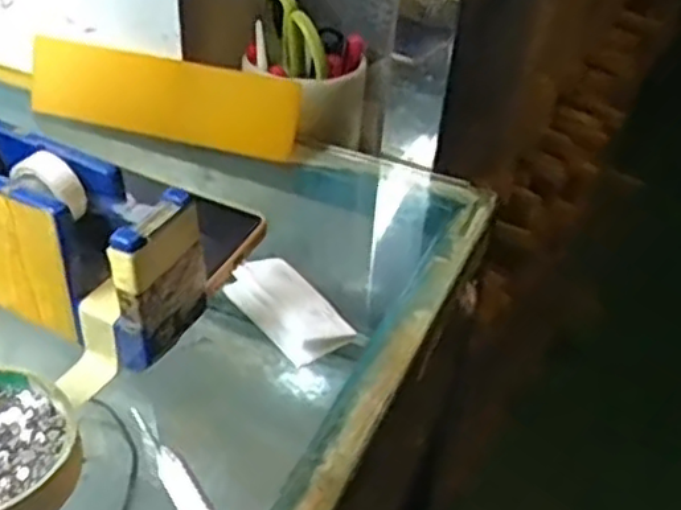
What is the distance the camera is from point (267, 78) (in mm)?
538

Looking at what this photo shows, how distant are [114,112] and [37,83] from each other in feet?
0.181

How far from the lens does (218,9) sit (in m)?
0.579

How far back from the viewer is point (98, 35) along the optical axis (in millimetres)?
561

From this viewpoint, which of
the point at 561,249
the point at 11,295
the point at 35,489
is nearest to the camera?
the point at 35,489

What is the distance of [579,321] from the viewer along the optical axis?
1.114m

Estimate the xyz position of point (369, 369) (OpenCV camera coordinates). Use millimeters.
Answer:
(13, 56, 401)

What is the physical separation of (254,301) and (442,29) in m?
0.189

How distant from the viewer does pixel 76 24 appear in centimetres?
56.8

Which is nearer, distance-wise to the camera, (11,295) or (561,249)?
(11,295)

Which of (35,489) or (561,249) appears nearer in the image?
(35,489)

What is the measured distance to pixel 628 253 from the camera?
3.979ft

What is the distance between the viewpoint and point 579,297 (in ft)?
3.529

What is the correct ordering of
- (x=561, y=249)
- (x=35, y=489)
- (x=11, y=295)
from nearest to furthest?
(x=35, y=489)
(x=11, y=295)
(x=561, y=249)

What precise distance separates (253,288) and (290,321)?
31mm

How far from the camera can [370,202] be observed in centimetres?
54.7

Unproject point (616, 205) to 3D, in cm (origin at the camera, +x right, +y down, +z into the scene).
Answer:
(36.3, -6.3, 113.5)

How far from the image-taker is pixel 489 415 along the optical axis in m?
1.178

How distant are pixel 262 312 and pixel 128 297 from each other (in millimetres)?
81

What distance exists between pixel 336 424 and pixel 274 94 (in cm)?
24.6

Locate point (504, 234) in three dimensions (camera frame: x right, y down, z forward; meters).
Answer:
(0.190, -0.022, 0.992)

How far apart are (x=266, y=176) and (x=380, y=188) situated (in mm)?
76
